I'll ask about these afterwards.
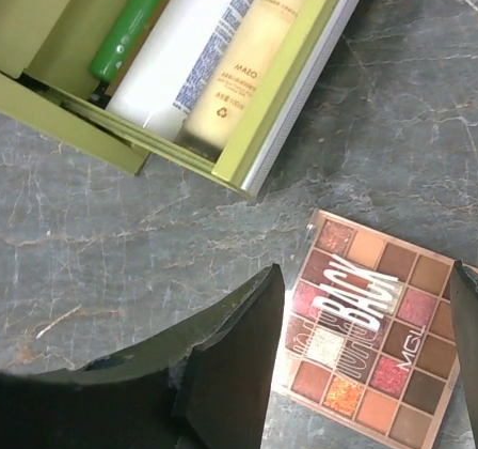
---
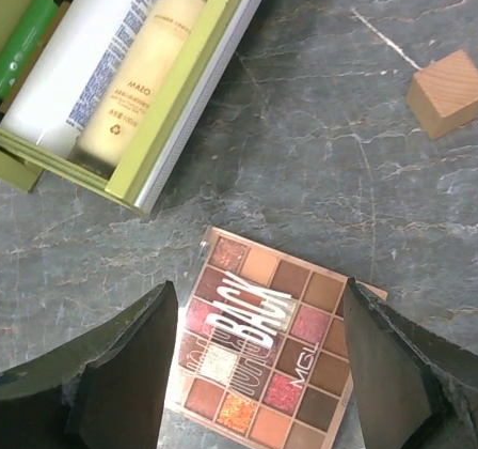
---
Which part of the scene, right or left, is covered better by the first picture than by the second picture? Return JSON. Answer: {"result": "left"}
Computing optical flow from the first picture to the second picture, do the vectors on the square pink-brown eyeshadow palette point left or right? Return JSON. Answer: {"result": "left"}
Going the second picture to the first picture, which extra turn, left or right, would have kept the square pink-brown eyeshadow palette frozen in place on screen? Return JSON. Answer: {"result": "right"}
